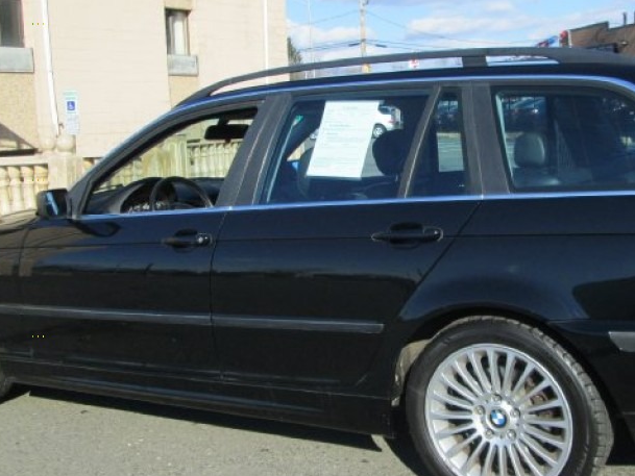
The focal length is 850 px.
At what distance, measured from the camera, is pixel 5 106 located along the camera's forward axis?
17.0m

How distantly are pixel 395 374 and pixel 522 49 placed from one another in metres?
1.53

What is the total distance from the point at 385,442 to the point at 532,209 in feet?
4.96

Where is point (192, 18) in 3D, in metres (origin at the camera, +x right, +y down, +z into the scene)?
(-3.18, -5.61, 21.75)

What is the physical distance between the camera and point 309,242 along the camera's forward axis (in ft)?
12.0

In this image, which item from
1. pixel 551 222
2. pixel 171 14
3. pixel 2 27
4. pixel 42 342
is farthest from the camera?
pixel 171 14

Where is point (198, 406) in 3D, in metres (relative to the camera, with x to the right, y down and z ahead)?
(-0.57, 0.81, 4.13)

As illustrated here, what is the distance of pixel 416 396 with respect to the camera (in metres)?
3.49

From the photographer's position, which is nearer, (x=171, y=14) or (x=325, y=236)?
(x=325, y=236)

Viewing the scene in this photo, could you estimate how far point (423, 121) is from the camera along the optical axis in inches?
143

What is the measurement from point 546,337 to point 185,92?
19.2 metres

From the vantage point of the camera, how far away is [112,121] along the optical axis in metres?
19.6

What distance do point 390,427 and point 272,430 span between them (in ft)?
3.10

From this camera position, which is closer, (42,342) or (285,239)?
(285,239)

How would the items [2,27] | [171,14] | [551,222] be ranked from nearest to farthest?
[551,222], [2,27], [171,14]

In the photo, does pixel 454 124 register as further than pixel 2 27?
No

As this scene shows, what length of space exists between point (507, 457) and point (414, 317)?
66 centimetres

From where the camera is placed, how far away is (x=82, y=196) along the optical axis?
4.50 m

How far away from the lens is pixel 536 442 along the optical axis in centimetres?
330

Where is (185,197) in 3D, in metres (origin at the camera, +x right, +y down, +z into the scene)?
(-0.73, -0.23, 4.73)

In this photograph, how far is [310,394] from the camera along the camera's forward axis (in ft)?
12.3

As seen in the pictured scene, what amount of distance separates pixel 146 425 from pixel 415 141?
2.16 metres

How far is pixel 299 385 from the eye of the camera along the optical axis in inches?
148
